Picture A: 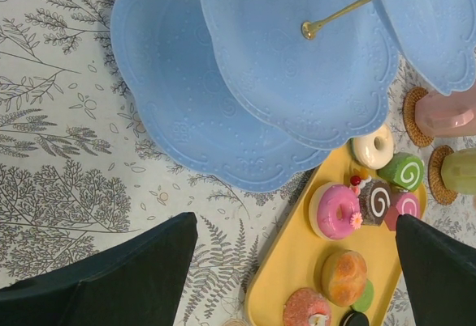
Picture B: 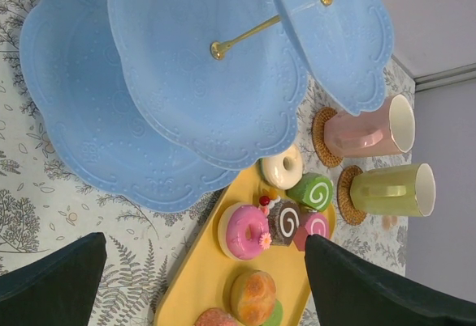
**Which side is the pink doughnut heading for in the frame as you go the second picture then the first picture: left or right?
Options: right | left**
right

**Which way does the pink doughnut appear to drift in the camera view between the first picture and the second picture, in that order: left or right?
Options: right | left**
left

